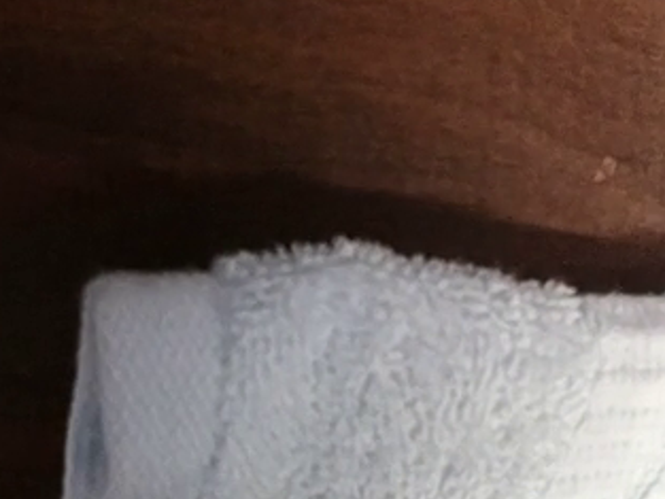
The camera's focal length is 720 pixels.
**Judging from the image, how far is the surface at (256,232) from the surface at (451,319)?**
1.1 inches

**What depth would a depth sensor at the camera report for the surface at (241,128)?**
3.5 inches

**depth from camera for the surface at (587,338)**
3.7 inches

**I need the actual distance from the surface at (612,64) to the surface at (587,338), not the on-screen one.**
1.6 inches

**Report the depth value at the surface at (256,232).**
3.6 inches

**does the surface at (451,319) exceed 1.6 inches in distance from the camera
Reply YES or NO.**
YES

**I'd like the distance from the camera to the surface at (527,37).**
3.8 inches

